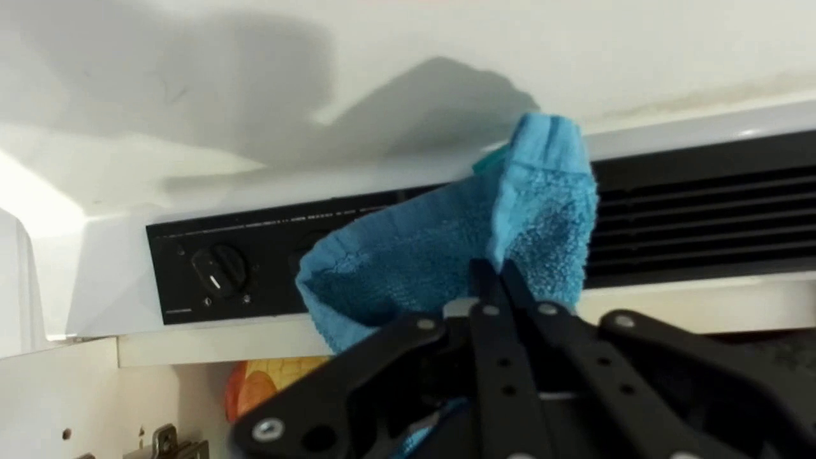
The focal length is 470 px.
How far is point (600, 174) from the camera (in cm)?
17.9
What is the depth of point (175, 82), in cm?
15.3
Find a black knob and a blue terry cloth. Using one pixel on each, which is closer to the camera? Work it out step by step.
Black knob: pixel (219, 265), depth ≈ 21.4 cm
Blue terry cloth: pixel (384, 268), depth ≈ 18.7 cm
Depths: 18.7 < 21.4
Closer: blue terry cloth
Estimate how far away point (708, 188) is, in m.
0.171
